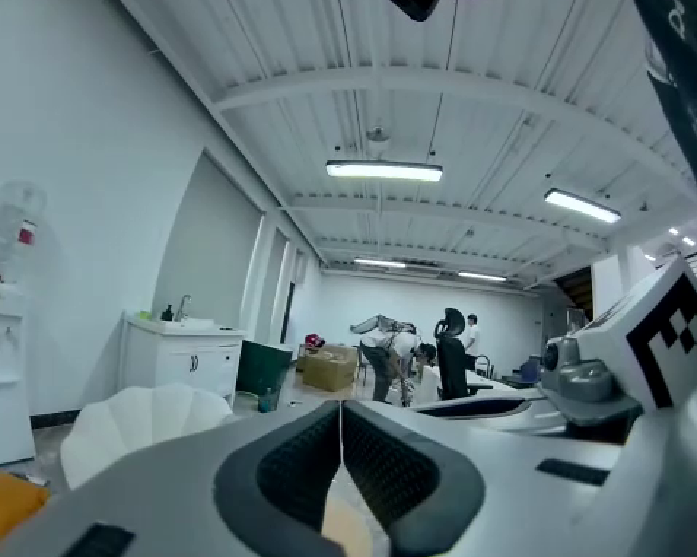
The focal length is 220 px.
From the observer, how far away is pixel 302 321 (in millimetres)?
4503

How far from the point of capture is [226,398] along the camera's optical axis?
68.41 inches

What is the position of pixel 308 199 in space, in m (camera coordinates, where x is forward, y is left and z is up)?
(3.296, 0.609, 1.235)

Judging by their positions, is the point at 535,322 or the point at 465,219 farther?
the point at 535,322

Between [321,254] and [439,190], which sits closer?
[439,190]

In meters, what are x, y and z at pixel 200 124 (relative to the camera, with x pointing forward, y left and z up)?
(1.620, 1.367, 1.487)

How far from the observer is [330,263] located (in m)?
4.920

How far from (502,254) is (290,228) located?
4244mm

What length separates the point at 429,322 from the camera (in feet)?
14.800

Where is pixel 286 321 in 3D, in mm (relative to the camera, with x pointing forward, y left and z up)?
(4315, 1259, -870)

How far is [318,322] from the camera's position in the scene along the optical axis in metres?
4.705

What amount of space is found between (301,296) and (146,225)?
334.9 centimetres

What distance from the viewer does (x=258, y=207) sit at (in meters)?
2.974

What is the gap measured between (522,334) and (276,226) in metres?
5.705

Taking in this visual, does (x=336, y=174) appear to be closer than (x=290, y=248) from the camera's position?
Yes

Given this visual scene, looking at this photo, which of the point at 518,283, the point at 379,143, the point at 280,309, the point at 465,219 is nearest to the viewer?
the point at 379,143

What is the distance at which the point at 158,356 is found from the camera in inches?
41.13

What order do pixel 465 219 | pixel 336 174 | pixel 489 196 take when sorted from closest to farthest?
pixel 336 174
pixel 489 196
pixel 465 219

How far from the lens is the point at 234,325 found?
2699mm

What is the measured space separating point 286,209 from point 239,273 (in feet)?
4.141

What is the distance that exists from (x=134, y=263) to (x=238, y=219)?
154.2cm

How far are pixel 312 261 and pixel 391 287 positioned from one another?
1.789 m

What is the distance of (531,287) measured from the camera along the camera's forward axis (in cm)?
443.1
